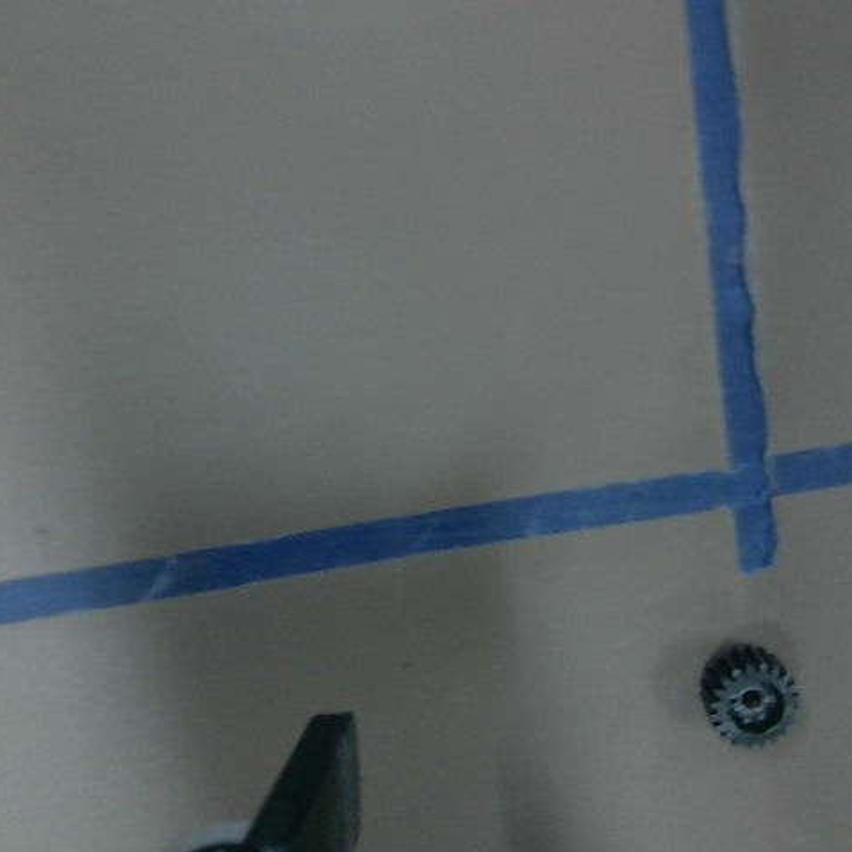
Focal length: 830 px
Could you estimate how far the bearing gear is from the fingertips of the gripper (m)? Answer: 0.054 m
